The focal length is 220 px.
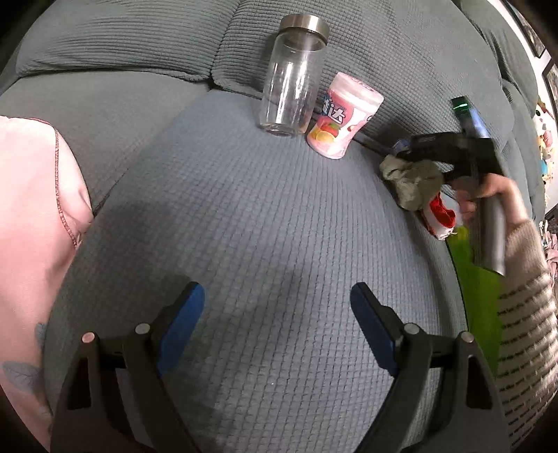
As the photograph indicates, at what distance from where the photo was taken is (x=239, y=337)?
11.9cm

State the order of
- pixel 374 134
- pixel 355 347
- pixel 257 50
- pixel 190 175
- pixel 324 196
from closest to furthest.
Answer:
pixel 355 347 → pixel 190 175 → pixel 324 196 → pixel 257 50 → pixel 374 134

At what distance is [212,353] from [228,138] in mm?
205

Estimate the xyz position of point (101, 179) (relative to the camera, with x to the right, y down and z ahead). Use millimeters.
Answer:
(-154, -42, 135)

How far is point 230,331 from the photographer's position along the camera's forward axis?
119 mm

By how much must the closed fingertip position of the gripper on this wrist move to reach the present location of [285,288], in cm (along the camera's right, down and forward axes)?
(0.5, 0.9, 1.7)

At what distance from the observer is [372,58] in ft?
0.72

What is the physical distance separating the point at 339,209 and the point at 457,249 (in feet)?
0.76

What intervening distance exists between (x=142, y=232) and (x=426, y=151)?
0.998ft

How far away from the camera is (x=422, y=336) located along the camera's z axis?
0.06 m

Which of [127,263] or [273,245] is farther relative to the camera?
[273,245]

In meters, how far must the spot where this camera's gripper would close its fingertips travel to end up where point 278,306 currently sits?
0.02

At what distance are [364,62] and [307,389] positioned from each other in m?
0.39

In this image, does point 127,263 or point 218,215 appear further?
point 218,215

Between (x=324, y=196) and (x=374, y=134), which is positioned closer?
(x=324, y=196)

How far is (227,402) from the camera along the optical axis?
9.3cm

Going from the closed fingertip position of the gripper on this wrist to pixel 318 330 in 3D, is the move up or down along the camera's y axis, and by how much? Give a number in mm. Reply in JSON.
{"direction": "down", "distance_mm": 38}

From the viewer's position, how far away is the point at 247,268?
0.15m

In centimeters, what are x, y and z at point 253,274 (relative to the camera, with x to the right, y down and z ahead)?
(-1.7, 3.3, 14.5)

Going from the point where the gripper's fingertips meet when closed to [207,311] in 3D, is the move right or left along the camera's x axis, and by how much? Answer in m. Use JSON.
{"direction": "left", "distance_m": 0.044}

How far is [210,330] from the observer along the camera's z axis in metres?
0.12

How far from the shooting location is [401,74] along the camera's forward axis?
226 millimetres

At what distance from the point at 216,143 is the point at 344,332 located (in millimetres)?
212

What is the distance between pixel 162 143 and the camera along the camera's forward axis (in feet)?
0.59

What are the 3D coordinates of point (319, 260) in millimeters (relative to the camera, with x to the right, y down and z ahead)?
(34, 27, 171)

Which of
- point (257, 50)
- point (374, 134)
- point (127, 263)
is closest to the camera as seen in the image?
point (127, 263)

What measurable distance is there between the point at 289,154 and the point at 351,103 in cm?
9.4
